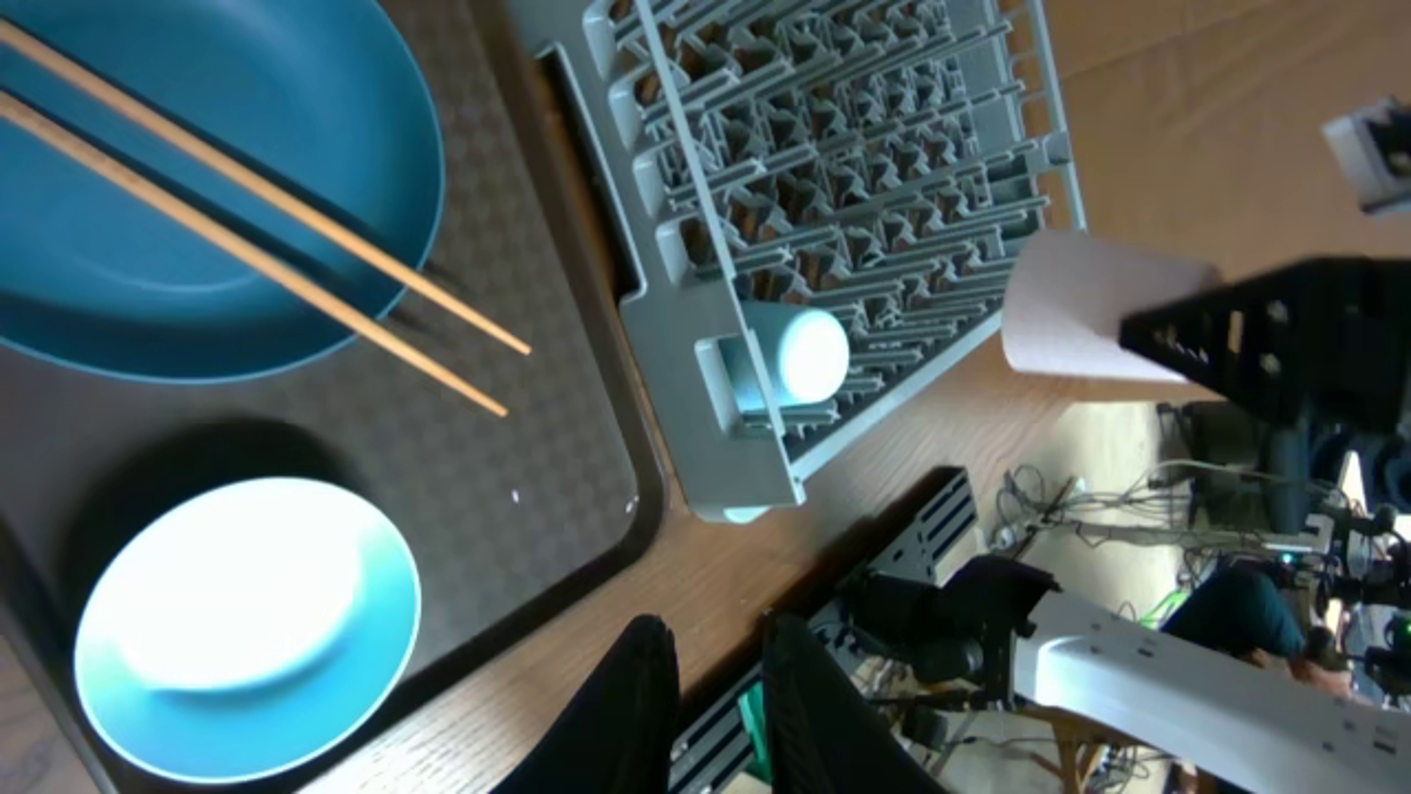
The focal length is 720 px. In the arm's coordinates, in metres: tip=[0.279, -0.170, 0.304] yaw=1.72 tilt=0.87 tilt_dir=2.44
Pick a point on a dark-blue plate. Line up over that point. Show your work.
Dark-blue plate: pixel (287, 76)
Where the gripper would land: (271, 505)
Error right in the picture ~ -0.001 m
Error up in the picture ~ 0.198 m
Picture right, in the arm's axes = (cos(yaw), sin(yaw)) = (cos(1.72), sin(1.72)) = (-0.149, 0.989)
Picture up, in the arm's axes = (-sin(yaw), cos(yaw)) = (-0.989, -0.149)
Move = error right * picture right + error up * picture up = -0.001 * (-0.149, 0.989) + 0.198 * (-0.989, -0.149) = (-0.196, -0.030) m
Goal = tip + move = (0.279, -0.170) + (-0.196, -0.030) = (0.083, -0.200) m
Distance to move = sqrt((-0.196)**2 + (-0.030)**2) = 0.198 m
Lined up before the move (within 0.02 m)? 0.198 >= 0.02, so no
